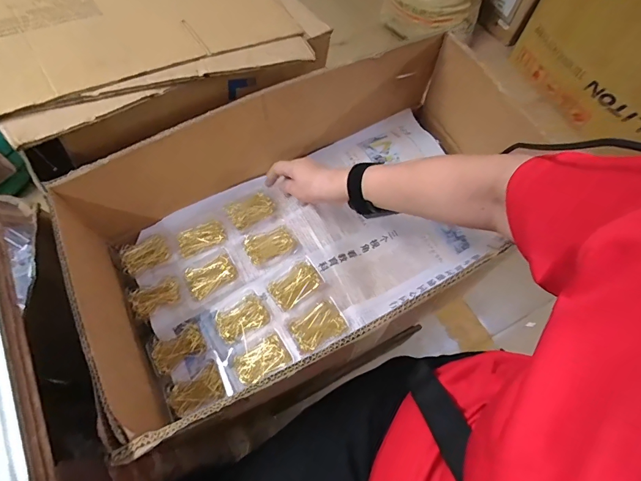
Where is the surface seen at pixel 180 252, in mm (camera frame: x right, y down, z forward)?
(-214, 18, 590)

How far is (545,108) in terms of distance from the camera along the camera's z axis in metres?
1.512

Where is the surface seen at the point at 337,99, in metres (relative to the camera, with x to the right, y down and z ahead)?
(0.027, -0.223, 0.610)

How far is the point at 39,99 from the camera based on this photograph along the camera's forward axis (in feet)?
1.587

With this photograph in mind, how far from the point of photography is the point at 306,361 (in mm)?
380

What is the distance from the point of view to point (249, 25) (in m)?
0.619

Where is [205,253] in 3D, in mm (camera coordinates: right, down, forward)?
(-177, 19, 594)

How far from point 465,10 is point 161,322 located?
1.566 meters

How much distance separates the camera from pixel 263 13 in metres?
0.645

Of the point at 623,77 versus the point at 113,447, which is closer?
the point at 113,447

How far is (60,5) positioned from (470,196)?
0.642m

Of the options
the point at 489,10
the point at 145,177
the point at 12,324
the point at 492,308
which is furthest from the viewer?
the point at 489,10

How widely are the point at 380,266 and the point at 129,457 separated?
39.2 centimetres

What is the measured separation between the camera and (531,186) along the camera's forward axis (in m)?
0.320

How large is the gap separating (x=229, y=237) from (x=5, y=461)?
0.370m

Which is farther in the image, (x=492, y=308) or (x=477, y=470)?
(x=492, y=308)

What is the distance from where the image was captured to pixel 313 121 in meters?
0.626

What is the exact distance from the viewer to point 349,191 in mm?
491

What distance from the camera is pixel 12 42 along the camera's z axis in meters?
0.527

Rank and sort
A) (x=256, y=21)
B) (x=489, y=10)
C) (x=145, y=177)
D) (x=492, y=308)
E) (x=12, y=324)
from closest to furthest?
(x=12, y=324), (x=145, y=177), (x=256, y=21), (x=492, y=308), (x=489, y=10)

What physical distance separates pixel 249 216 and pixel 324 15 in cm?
137.2

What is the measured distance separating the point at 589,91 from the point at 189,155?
4.614 feet
